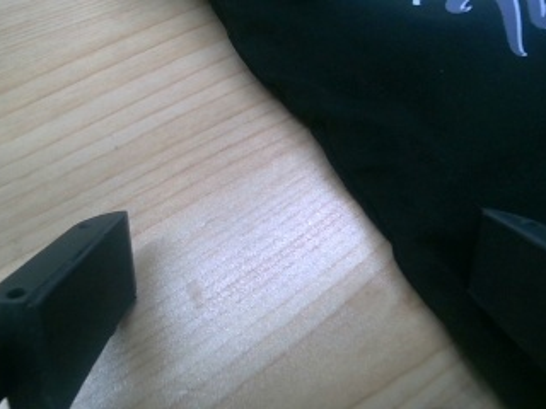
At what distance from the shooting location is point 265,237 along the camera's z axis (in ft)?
0.353

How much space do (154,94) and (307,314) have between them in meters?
0.090

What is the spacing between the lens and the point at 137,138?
120 millimetres

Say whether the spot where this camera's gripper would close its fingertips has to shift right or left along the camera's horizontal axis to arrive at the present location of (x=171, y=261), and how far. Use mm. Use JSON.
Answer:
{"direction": "left", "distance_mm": 35}

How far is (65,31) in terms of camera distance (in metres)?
0.140

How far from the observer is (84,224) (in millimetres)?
80

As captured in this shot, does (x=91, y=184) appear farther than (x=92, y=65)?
No

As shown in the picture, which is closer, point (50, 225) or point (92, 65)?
point (50, 225)

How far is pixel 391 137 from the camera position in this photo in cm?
10.4

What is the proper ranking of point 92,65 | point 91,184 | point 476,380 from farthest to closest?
1. point 92,65
2. point 91,184
3. point 476,380

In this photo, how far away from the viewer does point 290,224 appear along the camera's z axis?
110 millimetres

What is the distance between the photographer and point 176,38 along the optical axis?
0.458ft

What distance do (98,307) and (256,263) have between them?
4.4 centimetres

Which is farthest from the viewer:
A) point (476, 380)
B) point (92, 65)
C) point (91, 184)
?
point (92, 65)

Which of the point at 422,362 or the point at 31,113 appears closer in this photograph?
the point at 422,362

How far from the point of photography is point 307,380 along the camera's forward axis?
9.2cm

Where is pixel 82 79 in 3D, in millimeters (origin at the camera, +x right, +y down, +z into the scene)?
(-68, -45, 130)

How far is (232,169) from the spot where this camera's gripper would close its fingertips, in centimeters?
2.7

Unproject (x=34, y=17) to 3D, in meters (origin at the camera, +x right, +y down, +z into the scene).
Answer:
(-0.094, -0.074, 0.143)

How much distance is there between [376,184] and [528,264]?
0.038 metres

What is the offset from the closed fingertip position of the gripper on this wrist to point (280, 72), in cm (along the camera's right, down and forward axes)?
(-0.4, -5.0, 0.5)

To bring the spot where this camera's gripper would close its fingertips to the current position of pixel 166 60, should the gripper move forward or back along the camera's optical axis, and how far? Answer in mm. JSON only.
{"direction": "forward", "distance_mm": 21}

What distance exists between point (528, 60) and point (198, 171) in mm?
109

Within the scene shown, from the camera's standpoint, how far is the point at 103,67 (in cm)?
13.3

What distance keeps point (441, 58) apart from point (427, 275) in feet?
0.232

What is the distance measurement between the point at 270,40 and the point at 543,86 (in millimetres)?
85

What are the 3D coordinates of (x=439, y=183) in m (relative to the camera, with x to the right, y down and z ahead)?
(0.043, -0.006, 0.098)
